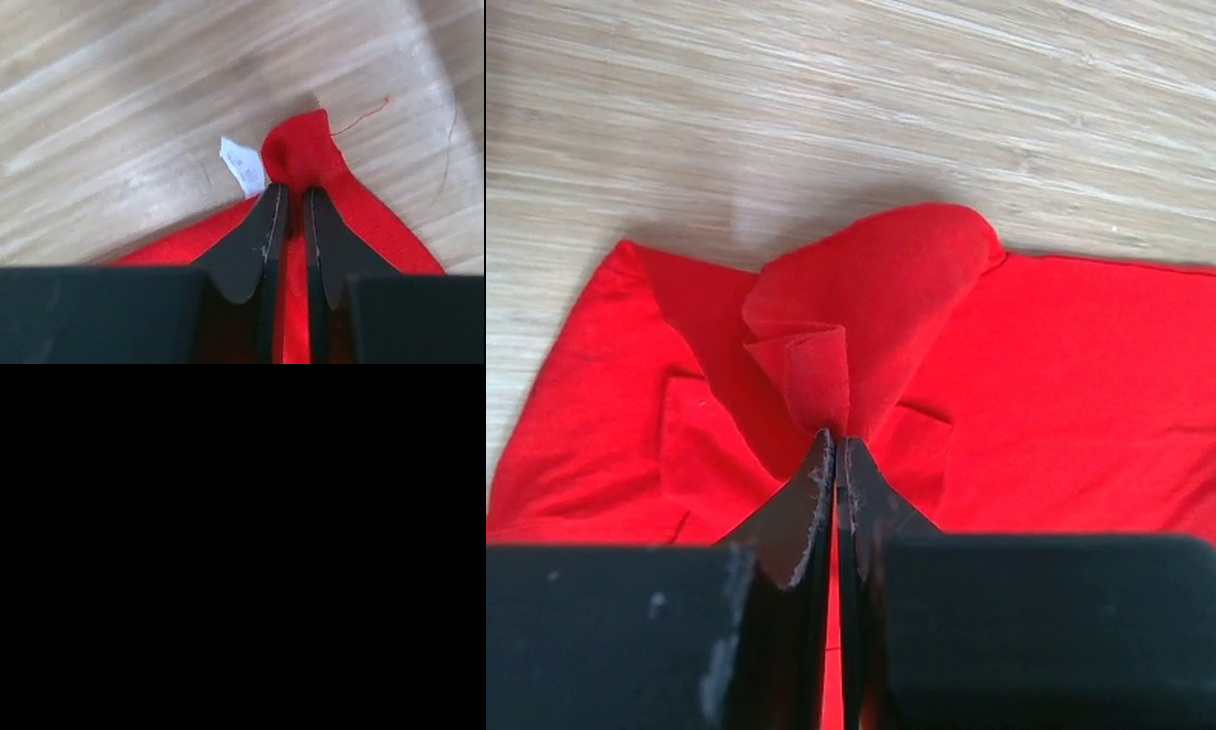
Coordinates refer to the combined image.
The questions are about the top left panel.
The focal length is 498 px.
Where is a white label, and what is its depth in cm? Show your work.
Pixel: (241, 164)
Edges: (230, 171), (258, 153)
Size in pixels = √((258 − 230)² + (171 − 153)²) = 33 px
Physical size ≈ 1.0 cm
Distance = focal length × physical size ÷ size in pixels = 498 × 1.0 ÷ 33 = 15.1 cm
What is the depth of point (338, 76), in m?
0.14
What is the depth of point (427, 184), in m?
0.15
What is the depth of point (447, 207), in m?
0.15
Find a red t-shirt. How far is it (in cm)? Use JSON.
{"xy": [305, 150], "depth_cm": 14.3}
